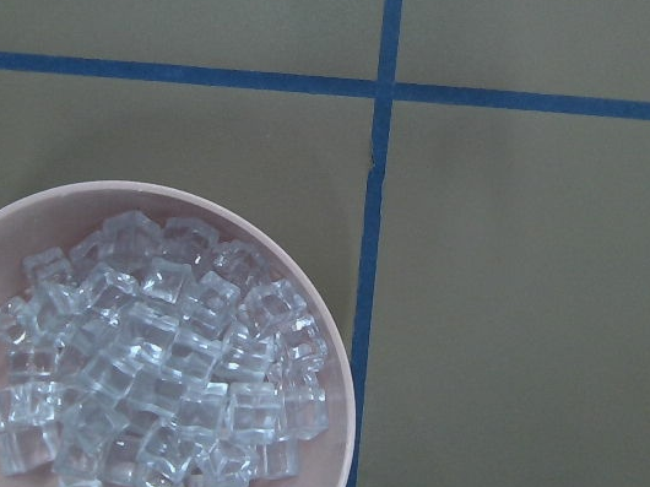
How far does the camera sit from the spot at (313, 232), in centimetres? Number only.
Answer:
33.1
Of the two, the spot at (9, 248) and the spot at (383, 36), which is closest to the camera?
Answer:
spot at (9, 248)
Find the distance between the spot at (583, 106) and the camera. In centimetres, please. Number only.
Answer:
32.5
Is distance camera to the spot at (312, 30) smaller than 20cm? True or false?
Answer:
False
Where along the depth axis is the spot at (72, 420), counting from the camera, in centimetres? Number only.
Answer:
28.0
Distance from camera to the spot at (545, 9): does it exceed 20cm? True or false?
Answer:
True
